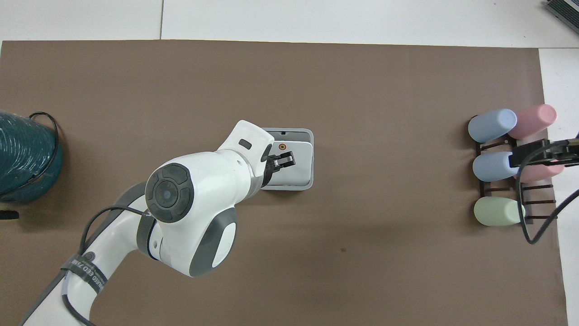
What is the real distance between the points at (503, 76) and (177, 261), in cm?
101.6
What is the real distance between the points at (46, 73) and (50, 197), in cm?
37.2
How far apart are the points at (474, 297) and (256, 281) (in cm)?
59.3
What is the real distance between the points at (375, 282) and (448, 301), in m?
0.201
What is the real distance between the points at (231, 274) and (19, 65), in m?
0.884
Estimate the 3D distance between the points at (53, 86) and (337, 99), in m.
0.834
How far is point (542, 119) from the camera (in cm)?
78.1
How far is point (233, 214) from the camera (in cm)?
45.3
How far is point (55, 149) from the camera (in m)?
0.840
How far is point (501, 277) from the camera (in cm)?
84.7
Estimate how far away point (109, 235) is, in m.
0.432
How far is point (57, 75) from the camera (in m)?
0.922
